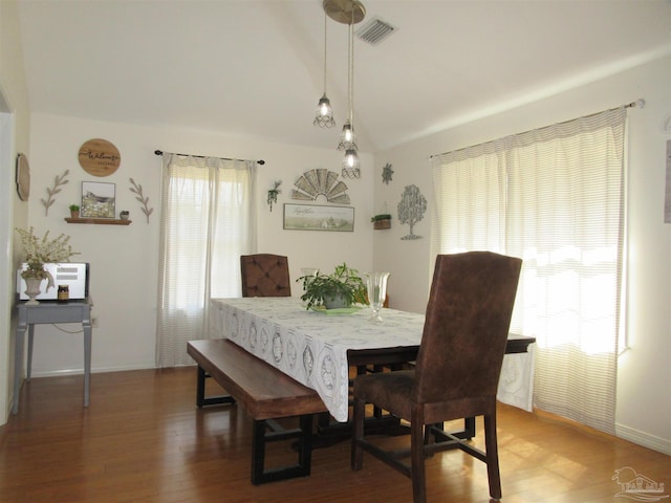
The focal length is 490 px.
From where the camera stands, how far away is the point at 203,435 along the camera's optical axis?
294 cm

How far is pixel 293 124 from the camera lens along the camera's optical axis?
4.91 metres

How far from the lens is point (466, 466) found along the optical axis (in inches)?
101

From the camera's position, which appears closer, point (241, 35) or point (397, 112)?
point (241, 35)

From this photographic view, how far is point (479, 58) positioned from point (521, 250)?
1.44 meters

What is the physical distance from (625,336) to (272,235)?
11.1 ft

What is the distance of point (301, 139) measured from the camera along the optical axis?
5246 mm

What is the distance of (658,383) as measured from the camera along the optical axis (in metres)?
2.87

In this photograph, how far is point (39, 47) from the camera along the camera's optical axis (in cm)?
355

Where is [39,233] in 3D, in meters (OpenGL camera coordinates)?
(-2.57, 0.16, -4.25)

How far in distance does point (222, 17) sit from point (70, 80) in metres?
1.43

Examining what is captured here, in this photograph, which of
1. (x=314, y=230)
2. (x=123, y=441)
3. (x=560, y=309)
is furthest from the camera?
(x=314, y=230)

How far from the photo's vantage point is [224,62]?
12.8 ft

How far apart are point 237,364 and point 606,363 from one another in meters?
2.27

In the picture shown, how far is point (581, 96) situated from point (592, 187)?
2.23ft

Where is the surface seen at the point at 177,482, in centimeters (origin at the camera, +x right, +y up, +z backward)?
(-74, -109, -231)

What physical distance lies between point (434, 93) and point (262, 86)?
1480 mm

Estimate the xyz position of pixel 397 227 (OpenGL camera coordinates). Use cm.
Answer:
(68, 26, -531)

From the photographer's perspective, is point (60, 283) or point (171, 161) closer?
point (60, 283)

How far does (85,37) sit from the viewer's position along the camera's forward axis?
11.4 feet

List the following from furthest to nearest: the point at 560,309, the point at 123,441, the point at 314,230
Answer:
the point at 314,230 → the point at 560,309 → the point at 123,441

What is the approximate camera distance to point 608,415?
303 cm

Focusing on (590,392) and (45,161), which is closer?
(590,392)
